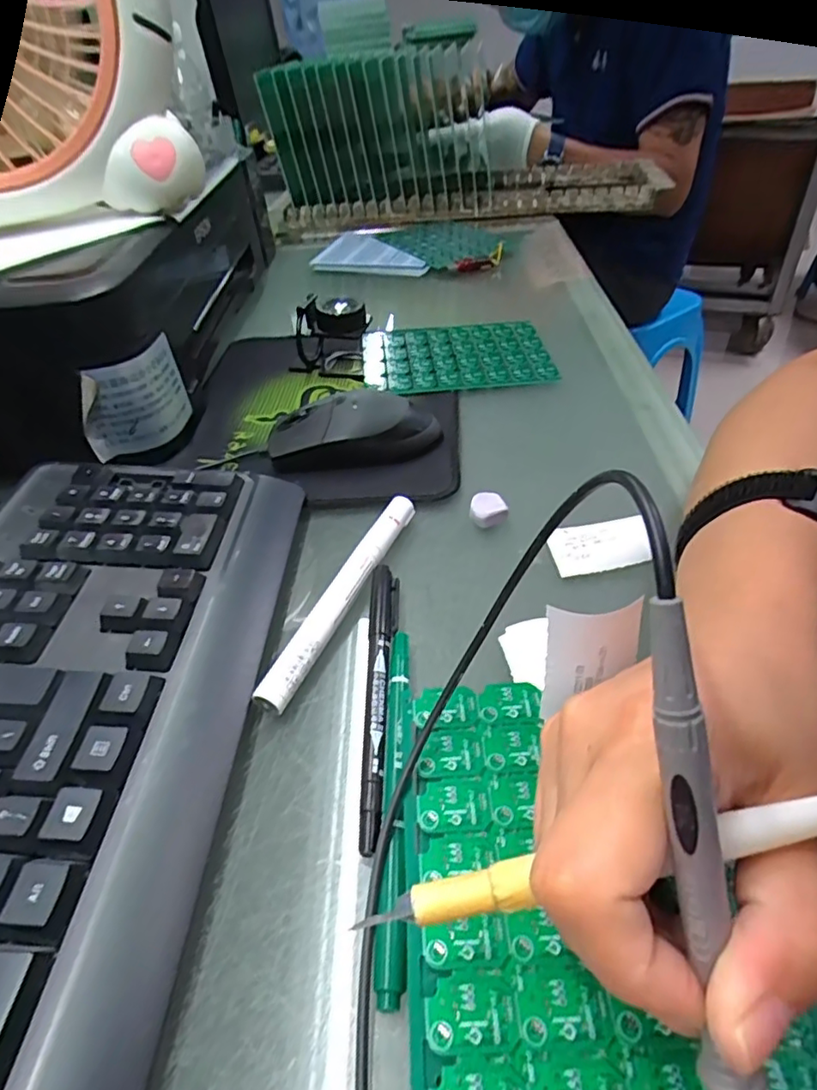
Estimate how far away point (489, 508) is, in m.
0.336
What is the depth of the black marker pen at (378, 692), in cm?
26.1
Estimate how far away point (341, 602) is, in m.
0.292
